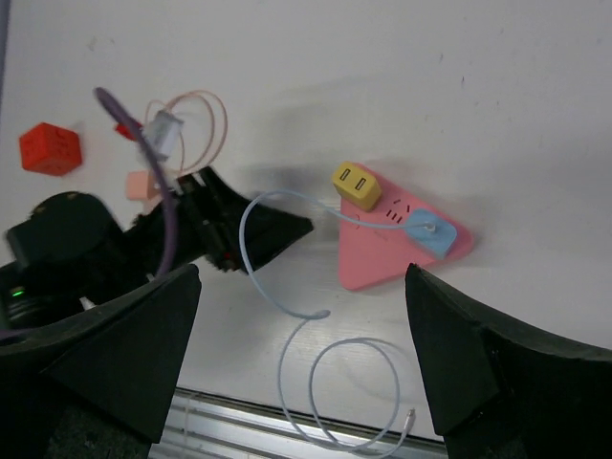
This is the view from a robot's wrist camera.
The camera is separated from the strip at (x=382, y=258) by 37.2 centimetres.
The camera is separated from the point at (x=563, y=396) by 5.3 centimetres.
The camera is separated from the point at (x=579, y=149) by 34.9 centimetres.
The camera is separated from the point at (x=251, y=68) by 49.8 centimetres.
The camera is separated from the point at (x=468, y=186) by 38.4 centimetres.
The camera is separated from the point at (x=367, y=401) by 40.5 centimetres.
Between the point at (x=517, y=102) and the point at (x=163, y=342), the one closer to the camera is the point at (x=163, y=342).
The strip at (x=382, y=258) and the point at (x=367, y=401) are 16.1 centimetres apart.
